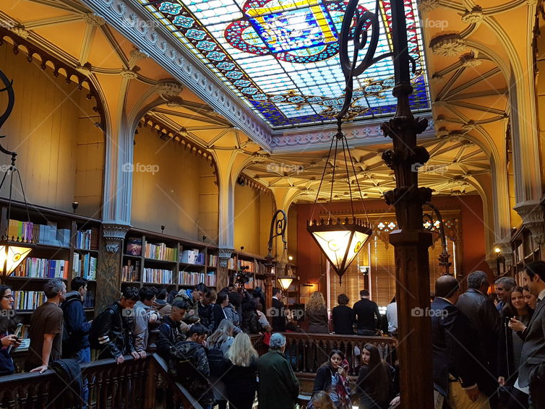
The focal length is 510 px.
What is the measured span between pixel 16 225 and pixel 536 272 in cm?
606

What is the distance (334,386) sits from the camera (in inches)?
225

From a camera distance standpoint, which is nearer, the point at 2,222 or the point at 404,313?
the point at 404,313

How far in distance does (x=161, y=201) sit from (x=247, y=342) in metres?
6.26

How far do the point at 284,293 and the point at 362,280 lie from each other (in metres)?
4.58

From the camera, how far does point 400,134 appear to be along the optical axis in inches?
95.6

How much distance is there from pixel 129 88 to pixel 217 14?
2033mm

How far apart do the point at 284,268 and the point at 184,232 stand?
4851mm

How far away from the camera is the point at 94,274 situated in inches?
318

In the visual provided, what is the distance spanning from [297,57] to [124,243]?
4.50 m

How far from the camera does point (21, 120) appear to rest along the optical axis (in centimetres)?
747

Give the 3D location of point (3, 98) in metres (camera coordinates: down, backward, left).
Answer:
(-1.49, -7.15, 3.78)

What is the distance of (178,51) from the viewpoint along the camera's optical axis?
8.17 meters

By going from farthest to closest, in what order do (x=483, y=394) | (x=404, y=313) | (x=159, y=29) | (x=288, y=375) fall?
(x=159, y=29) → (x=288, y=375) → (x=483, y=394) → (x=404, y=313)

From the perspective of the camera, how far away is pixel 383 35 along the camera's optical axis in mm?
7962

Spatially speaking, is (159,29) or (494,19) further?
(159,29)

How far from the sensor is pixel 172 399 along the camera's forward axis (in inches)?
206

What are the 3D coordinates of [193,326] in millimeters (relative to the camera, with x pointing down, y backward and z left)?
(1251, -5158, 809)

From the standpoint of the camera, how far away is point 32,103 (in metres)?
7.73

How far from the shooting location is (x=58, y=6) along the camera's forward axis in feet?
20.5

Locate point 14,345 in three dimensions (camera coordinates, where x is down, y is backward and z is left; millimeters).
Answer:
(1223, -4365, 2237)

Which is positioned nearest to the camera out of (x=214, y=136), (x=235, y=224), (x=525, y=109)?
(x=525, y=109)
